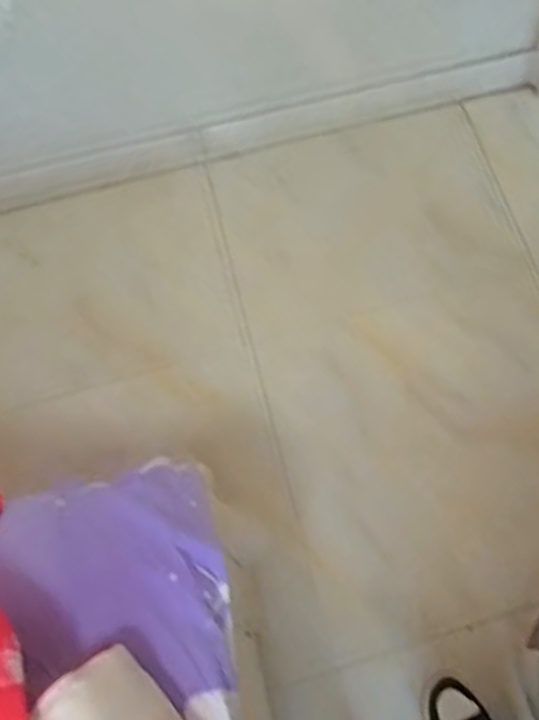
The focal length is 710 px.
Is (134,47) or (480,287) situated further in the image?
(480,287)

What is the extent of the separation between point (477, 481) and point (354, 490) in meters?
0.224

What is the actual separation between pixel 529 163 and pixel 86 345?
1.003 metres

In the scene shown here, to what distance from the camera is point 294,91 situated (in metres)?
1.469

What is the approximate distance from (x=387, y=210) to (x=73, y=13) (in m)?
0.701

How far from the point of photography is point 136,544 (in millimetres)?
778

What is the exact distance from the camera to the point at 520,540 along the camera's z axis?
1249 millimetres

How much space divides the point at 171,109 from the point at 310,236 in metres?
0.382

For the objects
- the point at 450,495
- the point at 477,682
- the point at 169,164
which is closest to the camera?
the point at 477,682

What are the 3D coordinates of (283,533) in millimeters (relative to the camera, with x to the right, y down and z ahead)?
(28, 301, 1284)

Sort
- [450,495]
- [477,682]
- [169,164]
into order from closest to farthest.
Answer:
[477,682], [450,495], [169,164]

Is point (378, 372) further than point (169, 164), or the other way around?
point (169, 164)

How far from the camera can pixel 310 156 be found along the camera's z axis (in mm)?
1548

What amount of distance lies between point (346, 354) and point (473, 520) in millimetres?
382

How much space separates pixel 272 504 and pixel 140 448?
258mm

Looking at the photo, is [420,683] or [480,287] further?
[480,287]

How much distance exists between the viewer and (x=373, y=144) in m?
1.545

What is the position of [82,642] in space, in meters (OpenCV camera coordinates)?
(-0.181, 0.276, 0.748)

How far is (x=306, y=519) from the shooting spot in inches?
51.04

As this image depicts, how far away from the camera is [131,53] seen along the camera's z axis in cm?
127.9

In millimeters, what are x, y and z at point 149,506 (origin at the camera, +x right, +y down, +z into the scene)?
(-126, 154, 791)

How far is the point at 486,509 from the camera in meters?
1.278

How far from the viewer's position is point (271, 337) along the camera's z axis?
4.602 ft
